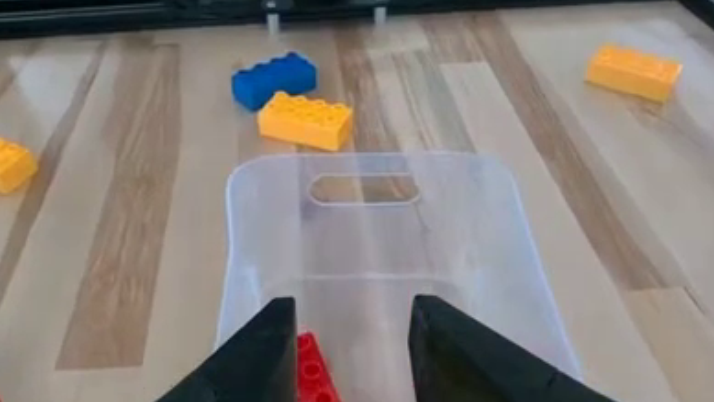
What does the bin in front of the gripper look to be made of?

It looks like translucent plastic.

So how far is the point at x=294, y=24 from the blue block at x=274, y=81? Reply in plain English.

The actual distance between the point at x=294, y=24 and the blue block at x=274, y=81 is close to 14.3 centimetres.

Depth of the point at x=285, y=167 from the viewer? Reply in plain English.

In camera coordinates, the point at x=285, y=167 has a depth of 30.7 centimetres.

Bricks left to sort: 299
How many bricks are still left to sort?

299 bricks

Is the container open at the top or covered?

It's open at the top, with no lid on it.

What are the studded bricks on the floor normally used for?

They're toy building bricks, normally snapped together to build things.

